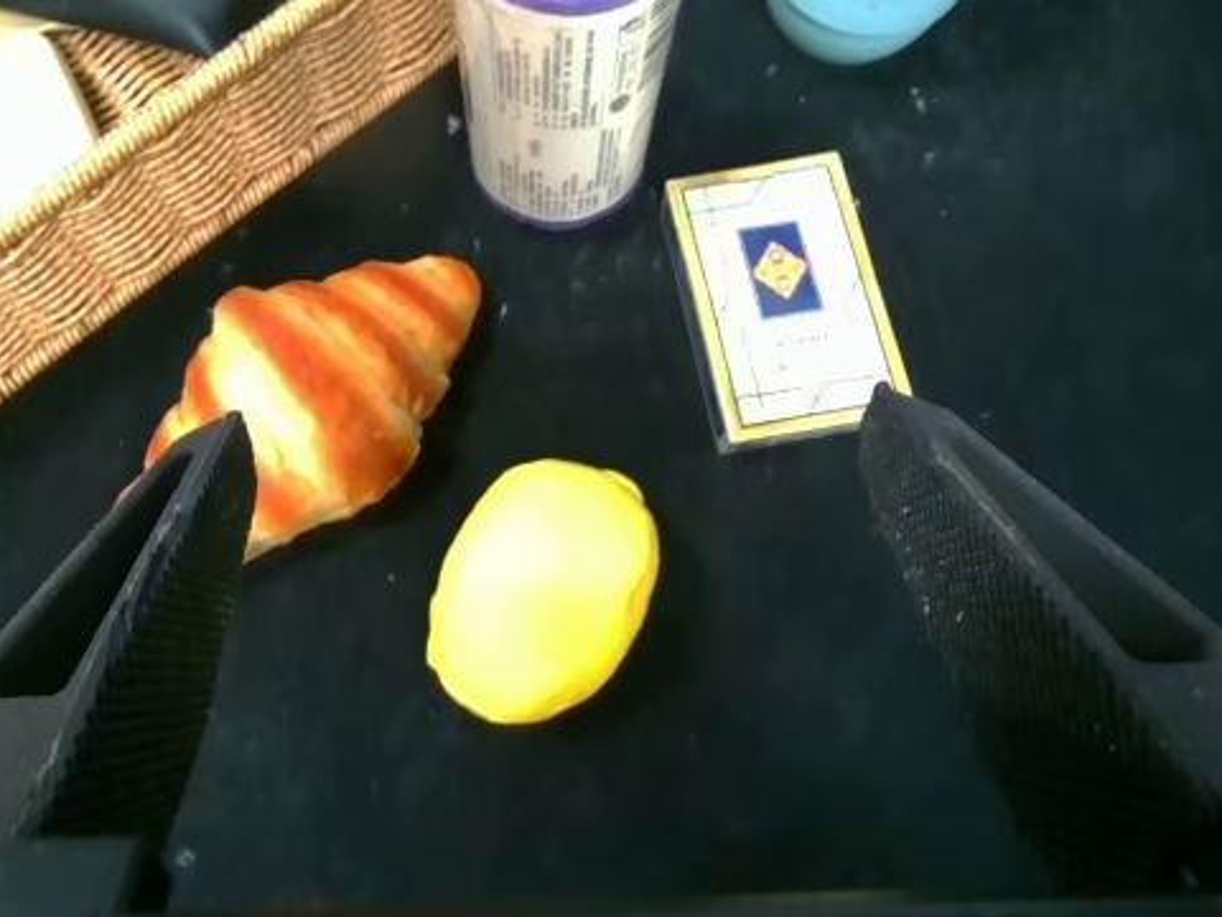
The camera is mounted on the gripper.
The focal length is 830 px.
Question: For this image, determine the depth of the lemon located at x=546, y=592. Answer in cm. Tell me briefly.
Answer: I'd say 21.9 cm.

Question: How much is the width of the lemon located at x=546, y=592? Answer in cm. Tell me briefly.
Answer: Looks like 5.7 cm.

